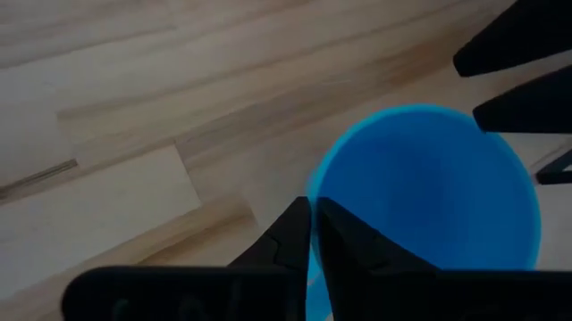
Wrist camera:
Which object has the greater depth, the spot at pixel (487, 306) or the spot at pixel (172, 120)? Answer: The spot at pixel (172, 120) is farther.
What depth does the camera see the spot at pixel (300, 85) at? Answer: That's 21.0 centimetres.
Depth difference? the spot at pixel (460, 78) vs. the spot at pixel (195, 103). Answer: Depth difference is 7.1 centimetres.
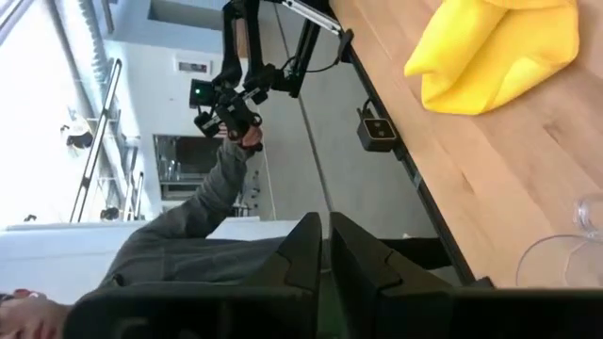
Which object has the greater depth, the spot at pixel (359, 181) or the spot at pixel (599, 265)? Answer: The spot at pixel (359, 181) is farther.
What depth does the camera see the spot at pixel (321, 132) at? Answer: That's 269.7 centimetres.
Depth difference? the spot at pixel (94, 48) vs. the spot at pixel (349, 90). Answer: Depth difference is 204.0 centimetres.
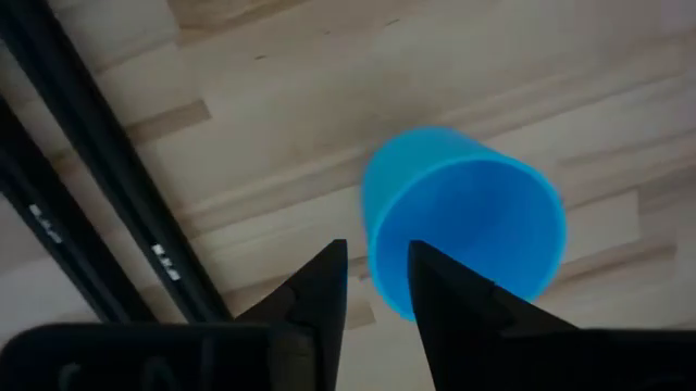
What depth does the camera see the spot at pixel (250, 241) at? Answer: That's 24.8 centimetres.
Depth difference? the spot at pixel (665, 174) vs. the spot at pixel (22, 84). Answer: Depth difference is 3.4 centimetres.
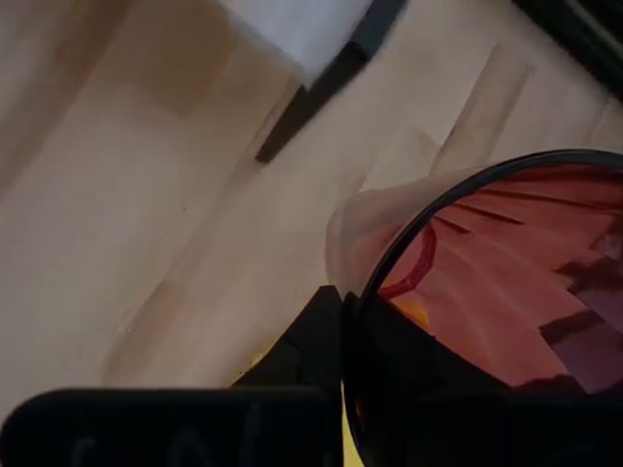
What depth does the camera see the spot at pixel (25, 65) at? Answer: That's 27.1 centimetres.
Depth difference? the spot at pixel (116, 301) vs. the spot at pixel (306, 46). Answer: Depth difference is 10.1 centimetres.
